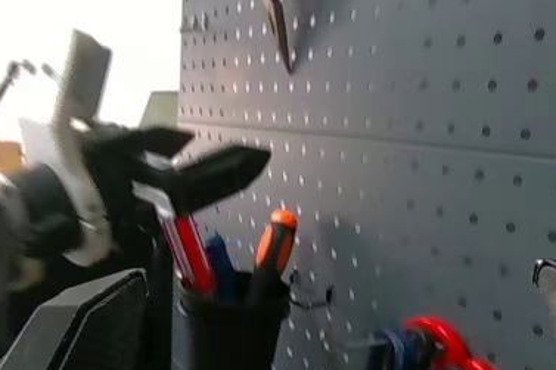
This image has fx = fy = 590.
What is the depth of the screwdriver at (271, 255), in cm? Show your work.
Physical size ~ 6.7 cm
Edge pixels: (256, 302), (287, 211)
Size in the image = sqrt((287 - 256)**2 + (302 - 211)**2) = 96 px
Distance from the camera = focal length * physical size / size in the image = 590 * 6.7 / 96 = 41.2 cm
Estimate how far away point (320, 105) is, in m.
0.425
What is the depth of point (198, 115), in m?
0.608
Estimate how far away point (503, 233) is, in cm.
29.8
